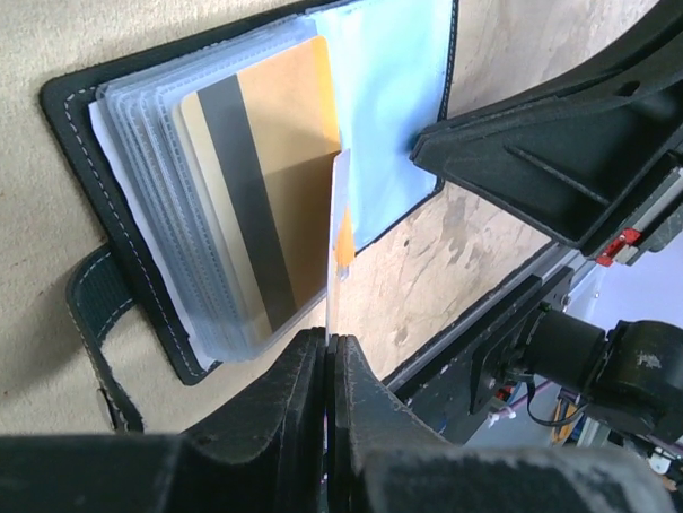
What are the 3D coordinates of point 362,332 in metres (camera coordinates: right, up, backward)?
(0.011, -0.039, -0.250)

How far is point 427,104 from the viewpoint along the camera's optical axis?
20.5cm

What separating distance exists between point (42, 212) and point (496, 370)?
375 millimetres

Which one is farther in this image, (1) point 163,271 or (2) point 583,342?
(2) point 583,342

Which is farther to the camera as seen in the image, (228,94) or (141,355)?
(141,355)

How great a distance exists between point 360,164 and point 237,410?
123 mm

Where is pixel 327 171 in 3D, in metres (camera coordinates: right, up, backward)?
(-0.004, 0.028, -0.163)

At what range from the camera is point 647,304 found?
0.651 meters

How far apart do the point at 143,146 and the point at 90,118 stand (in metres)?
0.012

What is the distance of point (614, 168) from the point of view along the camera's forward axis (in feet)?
0.640

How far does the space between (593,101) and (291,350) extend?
0.484 feet

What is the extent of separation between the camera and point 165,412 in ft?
0.550

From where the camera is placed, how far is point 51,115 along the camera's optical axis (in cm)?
10.8

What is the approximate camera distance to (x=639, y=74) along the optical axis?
6.98 inches

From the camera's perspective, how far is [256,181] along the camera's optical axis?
0.462 ft

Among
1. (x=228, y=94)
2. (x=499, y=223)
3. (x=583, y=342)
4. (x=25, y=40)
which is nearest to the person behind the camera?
(x=25, y=40)

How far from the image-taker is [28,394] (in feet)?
0.426

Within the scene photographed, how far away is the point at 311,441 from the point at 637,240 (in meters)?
0.167

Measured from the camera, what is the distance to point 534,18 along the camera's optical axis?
271 millimetres

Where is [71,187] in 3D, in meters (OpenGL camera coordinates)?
(-0.066, 0.017, -0.120)

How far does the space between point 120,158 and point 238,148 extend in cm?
3.0

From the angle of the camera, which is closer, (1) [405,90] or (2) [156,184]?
(2) [156,184]

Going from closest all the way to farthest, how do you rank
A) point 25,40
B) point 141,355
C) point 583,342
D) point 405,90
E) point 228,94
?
point 25,40 → point 228,94 → point 141,355 → point 405,90 → point 583,342
